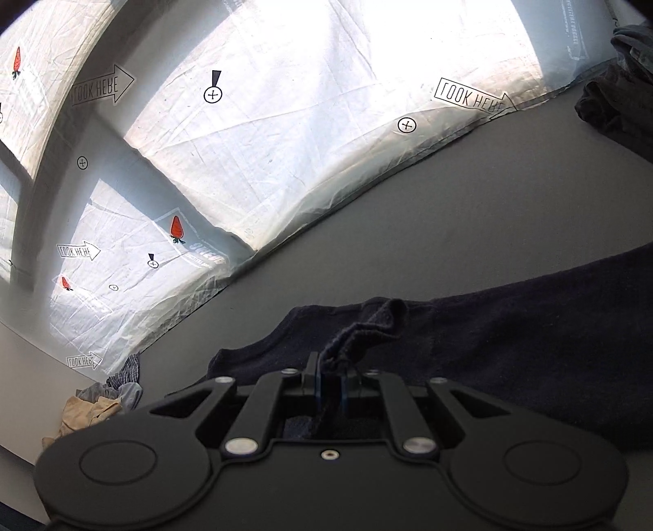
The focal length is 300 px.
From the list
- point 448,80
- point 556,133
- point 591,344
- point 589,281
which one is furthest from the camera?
point 448,80

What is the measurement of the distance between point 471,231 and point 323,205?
0.28 metres

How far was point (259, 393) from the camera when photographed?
0.08 m

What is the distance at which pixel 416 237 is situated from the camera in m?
0.36

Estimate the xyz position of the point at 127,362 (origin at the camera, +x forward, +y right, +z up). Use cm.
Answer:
(79.2, -66.5, -25.3)

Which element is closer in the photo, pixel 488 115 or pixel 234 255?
pixel 488 115

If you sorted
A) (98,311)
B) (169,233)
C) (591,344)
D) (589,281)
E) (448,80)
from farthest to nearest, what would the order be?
(98,311), (169,233), (448,80), (589,281), (591,344)

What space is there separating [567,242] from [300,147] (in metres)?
0.39

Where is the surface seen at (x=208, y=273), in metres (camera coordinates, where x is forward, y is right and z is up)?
(0.641, -0.279, 0.023)

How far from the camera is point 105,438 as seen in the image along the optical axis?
0.05m

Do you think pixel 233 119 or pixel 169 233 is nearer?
pixel 233 119

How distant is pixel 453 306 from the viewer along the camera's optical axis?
25.9 centimetres

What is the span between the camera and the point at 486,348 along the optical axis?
216 millimetres

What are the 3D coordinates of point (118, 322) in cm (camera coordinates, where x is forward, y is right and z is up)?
(75.0, -65.3, -11.6)

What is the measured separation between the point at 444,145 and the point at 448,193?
12.3 cm

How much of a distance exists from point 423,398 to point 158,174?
52.5 cm

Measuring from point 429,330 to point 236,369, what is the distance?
0.28 meters

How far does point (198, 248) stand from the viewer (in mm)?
564

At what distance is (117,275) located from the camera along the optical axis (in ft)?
2.01

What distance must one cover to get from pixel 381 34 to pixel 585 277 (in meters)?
0.39

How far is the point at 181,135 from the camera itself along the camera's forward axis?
1.279 feet

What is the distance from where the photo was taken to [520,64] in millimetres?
317

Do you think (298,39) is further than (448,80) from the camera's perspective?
No
